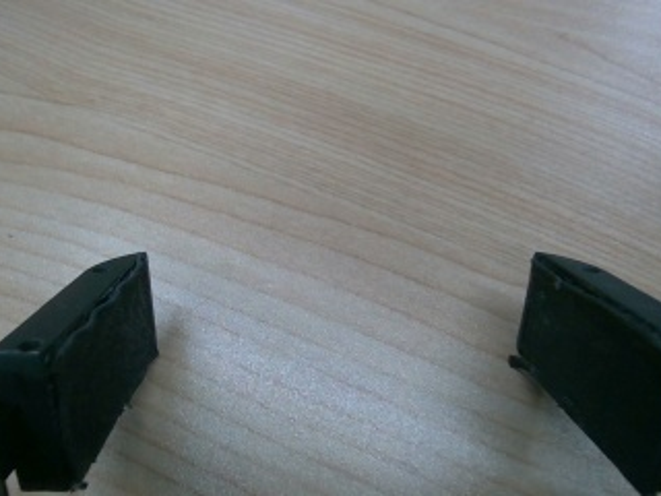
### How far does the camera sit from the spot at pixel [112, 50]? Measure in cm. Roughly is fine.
Approx. 15 cm

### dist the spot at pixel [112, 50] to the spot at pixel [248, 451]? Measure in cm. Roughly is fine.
Approx. 14 cm

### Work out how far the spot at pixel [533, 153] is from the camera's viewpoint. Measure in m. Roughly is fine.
Approx. 0.14 m

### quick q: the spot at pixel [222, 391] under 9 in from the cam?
Yes

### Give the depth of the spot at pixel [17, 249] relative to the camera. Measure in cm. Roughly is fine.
Approx. 12 cm

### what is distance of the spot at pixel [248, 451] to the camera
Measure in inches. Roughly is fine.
Approx. 4 in

